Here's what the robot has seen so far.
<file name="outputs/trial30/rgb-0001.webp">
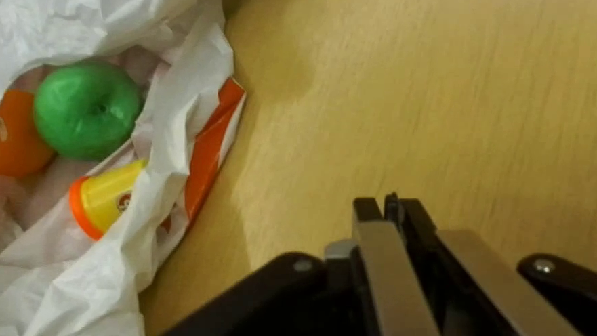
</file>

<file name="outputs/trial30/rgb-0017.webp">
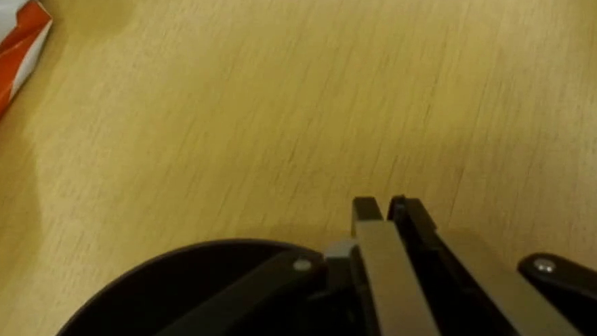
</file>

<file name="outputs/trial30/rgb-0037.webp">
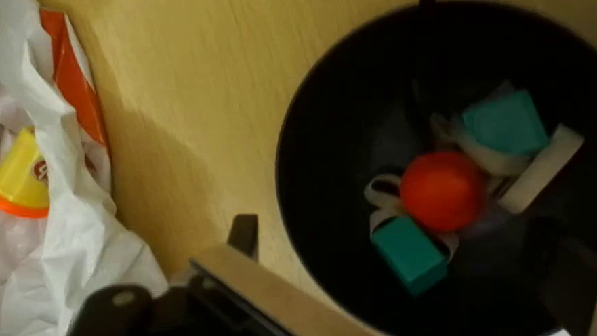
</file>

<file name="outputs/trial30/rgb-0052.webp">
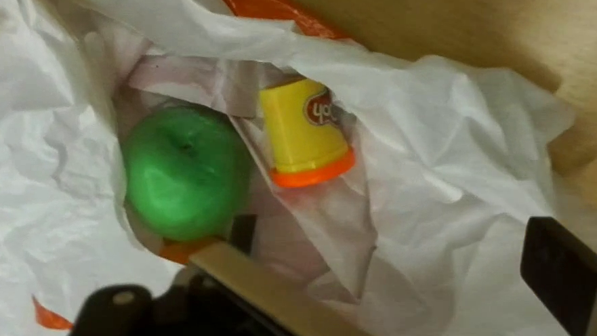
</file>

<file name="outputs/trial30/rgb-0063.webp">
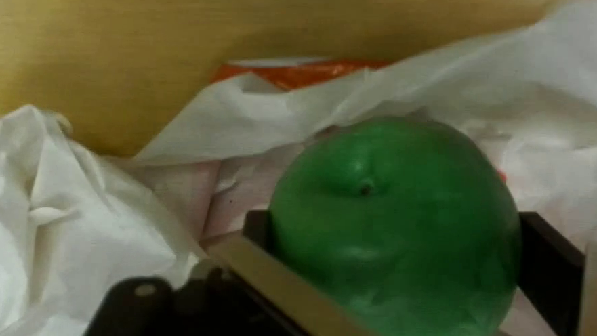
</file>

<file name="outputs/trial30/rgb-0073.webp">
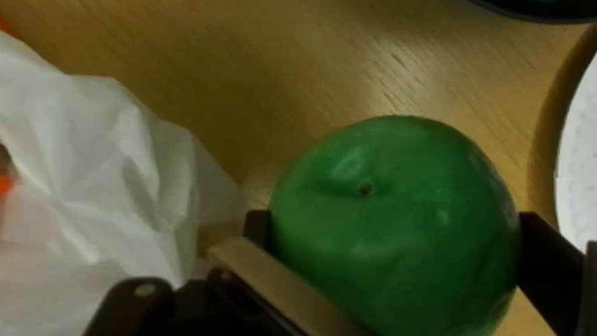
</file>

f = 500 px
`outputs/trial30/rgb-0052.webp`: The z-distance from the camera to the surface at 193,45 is 10.1 inches.
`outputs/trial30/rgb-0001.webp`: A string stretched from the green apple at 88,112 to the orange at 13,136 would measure 3.8 inches.
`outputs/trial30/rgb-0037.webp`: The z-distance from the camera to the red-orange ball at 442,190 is 10.6 inches.
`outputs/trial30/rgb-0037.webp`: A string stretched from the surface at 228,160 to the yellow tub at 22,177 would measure 5.7 inches.
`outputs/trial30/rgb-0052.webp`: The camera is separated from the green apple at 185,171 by 10.9 inches.
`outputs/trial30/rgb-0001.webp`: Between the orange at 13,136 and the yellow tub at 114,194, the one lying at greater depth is the orange.
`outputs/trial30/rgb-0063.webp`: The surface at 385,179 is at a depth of 5.6 inches.
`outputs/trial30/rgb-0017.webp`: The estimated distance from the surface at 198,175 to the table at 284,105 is 2.6 inches.
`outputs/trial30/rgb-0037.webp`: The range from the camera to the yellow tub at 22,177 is 13.7 inches.
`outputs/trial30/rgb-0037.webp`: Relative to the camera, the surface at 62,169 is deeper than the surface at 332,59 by 1.6 inches.
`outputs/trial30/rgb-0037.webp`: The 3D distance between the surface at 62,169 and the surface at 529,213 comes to 10.9 inches.
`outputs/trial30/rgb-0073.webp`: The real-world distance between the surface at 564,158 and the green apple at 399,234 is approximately 6.7 inches.
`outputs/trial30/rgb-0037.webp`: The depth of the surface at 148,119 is 14.2 inches.
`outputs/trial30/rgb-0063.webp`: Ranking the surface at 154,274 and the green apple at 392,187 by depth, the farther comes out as the surface at 154,274.
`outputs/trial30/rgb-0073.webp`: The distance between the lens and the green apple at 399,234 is 4.9 inches.
